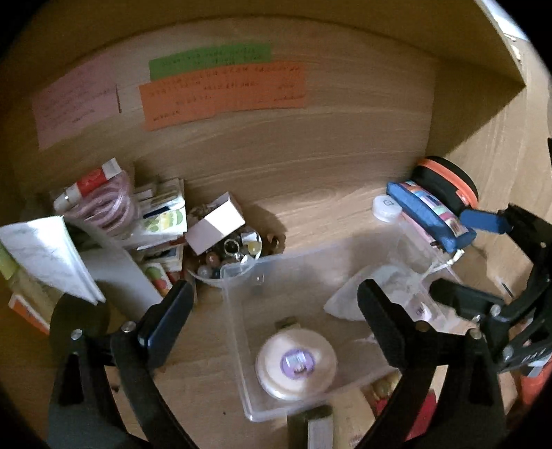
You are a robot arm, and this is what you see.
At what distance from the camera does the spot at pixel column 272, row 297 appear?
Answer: 274 mm
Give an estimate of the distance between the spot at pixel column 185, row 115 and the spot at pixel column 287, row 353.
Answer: 272 mm
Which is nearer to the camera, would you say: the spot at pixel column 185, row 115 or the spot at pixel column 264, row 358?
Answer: The spot at pixel column 264, row 358
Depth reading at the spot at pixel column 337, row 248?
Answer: 250 mm
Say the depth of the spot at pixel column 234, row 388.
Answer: 179 mm
